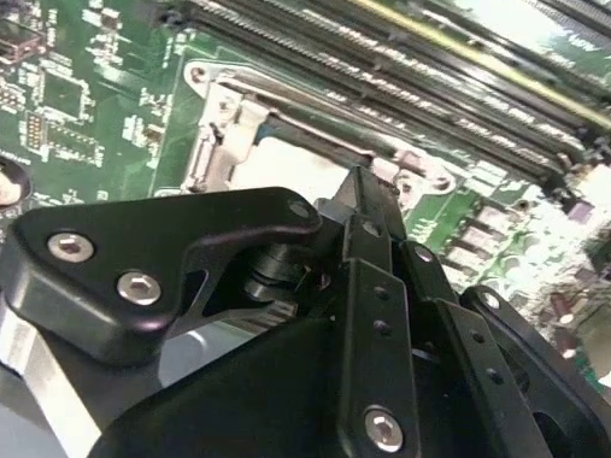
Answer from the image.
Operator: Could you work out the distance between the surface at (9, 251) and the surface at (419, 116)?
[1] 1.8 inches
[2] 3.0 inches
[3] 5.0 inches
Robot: 3
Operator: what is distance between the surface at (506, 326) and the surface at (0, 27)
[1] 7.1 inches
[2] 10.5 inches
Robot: 1
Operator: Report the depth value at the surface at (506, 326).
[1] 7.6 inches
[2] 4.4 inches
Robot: 2
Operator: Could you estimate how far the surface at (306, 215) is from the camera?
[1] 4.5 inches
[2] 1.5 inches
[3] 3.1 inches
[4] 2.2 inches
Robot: 1
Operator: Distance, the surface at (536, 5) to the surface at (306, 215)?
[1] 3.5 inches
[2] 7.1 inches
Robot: 1
